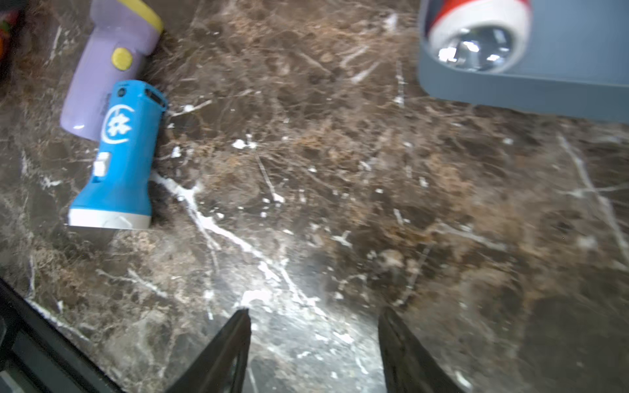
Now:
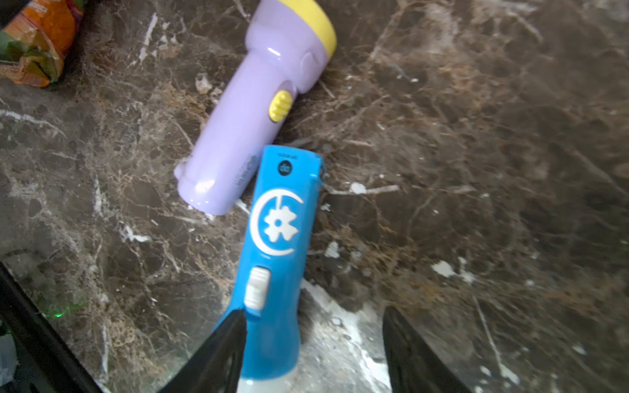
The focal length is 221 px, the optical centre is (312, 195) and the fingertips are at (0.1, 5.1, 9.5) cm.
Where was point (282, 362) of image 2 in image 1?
[120, 206]
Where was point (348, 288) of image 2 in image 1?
[186, 174]
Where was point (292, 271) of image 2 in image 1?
[128, 154]
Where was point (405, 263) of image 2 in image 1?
[218, 147]
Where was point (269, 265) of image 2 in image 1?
[111, 150]
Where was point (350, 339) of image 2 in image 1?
[189, 207]
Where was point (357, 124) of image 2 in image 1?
[186, 68]
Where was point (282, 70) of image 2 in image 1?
[115, 34]
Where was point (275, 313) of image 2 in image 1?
[116, 179]
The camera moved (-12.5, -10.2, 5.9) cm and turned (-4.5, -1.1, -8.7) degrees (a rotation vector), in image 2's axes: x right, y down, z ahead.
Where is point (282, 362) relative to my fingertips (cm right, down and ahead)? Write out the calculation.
Match in image 1: (120, 206)
Lens distortion: small
With the camera's turn undone = (120, 206) rotated by (4.5, 1.1, 8.7) degrees = (128, 160)
Disparity in y = 160 - 362 = -202 px
Pixels from centre = 160 - 195 = -35 px
Depth = (focal length · move down - pixels from centre · move ahead) / disparity = (221 · (-10.2) - (-35) · 5.9) / (-202) = (-2254.2 - (-206.5)) / (-202) = -2047.7 / (-202) = 10.1 cm
Right of the camera ≈ -1.4 cm
Down from the camera ≈ 7.1 cm
From the fingertips = (right, down, depth) - fingertips = (-1.4, 7.1, 10.1) - (0.1, 5.1, 9.5) = (-1.5, 2.0, 0.6) cm
Between the fingers? no
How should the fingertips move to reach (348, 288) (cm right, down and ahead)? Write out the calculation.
Match in image 1: (186, 174)
Lens distortion: small
With the camera's turn undone = (186, 174) rotated by (4.5, 1.1, 8.7) degrees = (196, 138)
Disparity in x = 196 - 348 = -152 px
Pixels from centre = 196 - 312 = -116 px
Depth = (focal length · move right - pixels from centre · move ahead) / disparity = (221 · (-12.5) - (-116) · 5.9) / (-152) = (-2762.5 - (-684.4)) / (-152) = -2078.1 / (-152) = 13.7 cm
Right of the camera ≈ 2.2 cm
Down from the camera ≈ 5.4 cm
From the fingertips = (right, down, depth) - fingertips = (2.2, 5.4, 13.7) - (0.1, 5.1, 9.5) = (2.1, 0.3, 4.2) cm
Between the fingers? no
